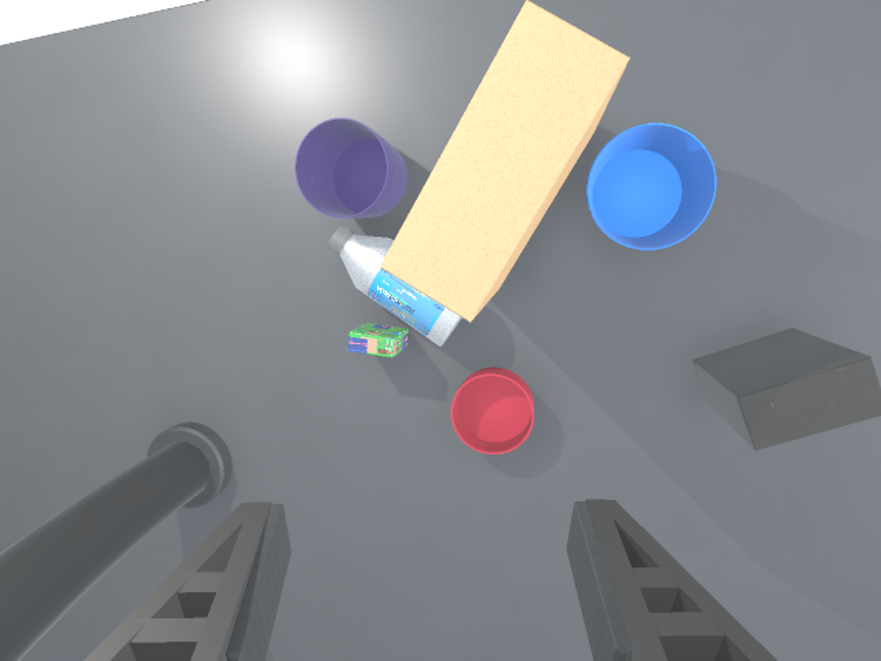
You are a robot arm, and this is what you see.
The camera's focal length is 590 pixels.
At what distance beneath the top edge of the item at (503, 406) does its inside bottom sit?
About 0.027 meters
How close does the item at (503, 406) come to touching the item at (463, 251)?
About 0.076 meters
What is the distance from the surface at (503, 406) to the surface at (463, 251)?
About 0.275 meters
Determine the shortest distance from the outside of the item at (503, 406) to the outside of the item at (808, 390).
About 0.148 meters
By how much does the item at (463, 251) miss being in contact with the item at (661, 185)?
About 0.013 meters
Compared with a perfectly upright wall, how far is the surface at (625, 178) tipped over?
About 90°
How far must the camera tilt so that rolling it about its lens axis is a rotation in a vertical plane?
About 77°
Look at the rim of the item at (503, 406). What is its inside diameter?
About 0.073 meters
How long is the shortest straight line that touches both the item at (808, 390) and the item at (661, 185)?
About 0.111 meters
